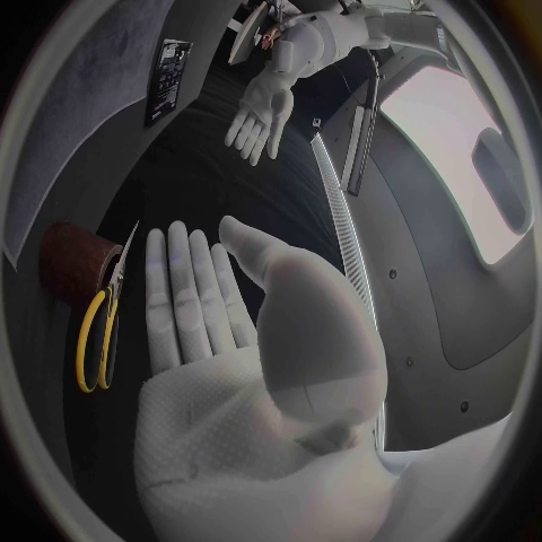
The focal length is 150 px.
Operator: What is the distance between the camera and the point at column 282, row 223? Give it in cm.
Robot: 109.8
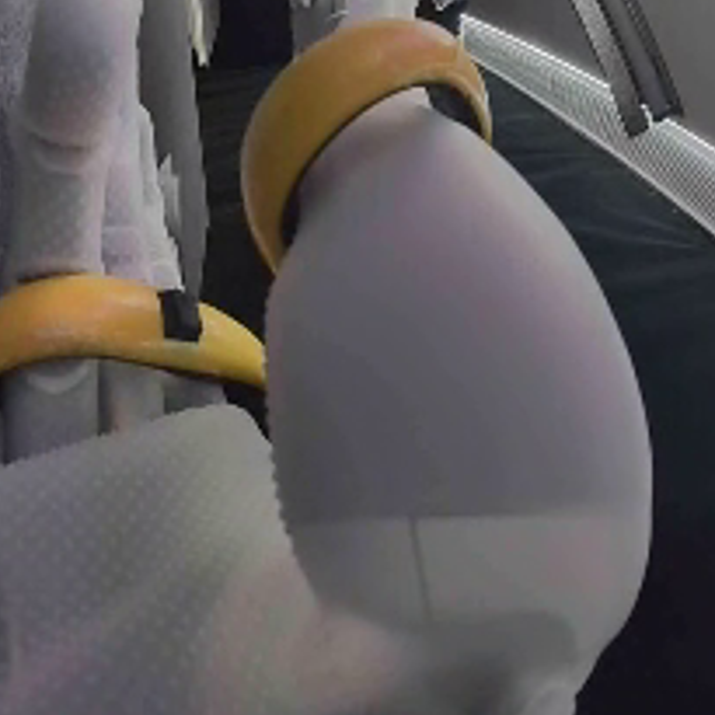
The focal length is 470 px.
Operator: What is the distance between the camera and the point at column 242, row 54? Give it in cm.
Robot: 225.0
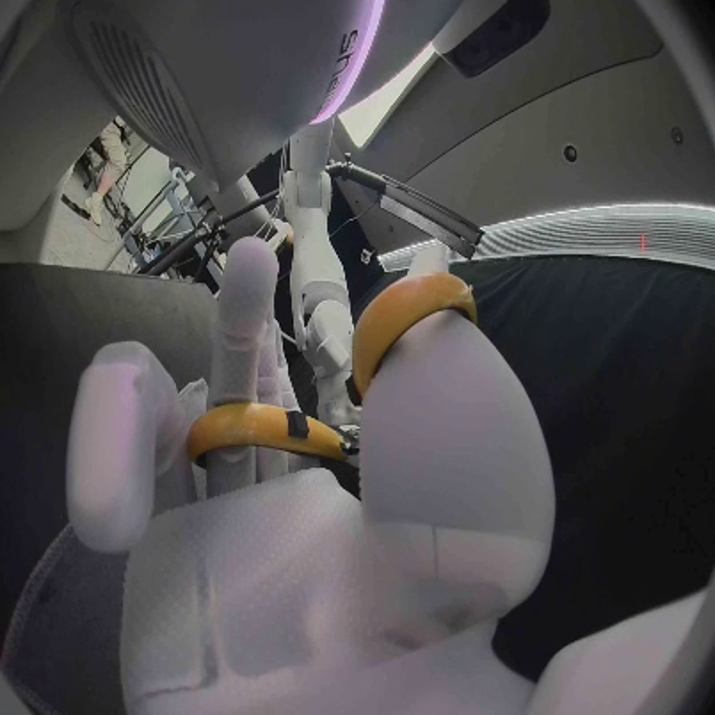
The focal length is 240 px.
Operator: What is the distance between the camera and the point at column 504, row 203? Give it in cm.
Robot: 127.5
